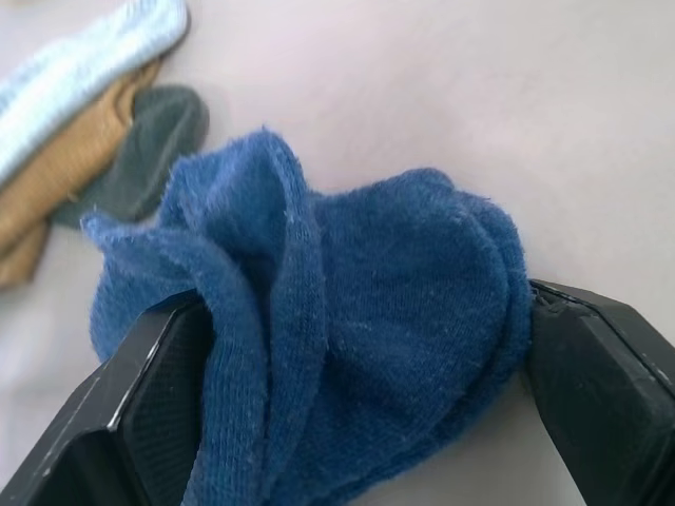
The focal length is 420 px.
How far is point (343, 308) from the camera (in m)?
0.094
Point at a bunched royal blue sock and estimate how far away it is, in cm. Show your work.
Location: (348, 317)
Edges: (224, 146), (407, 468)
Size in pixels = √((407 - 224)² + (468 - 146)²) = 370 px
Physical size ≈ 8.5 cm
Distance from the camera = focal length × physical size / size in pixels = 420 × 8.5 / 370 = 9.6 cm
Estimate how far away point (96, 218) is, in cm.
11.7
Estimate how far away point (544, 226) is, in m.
0.109
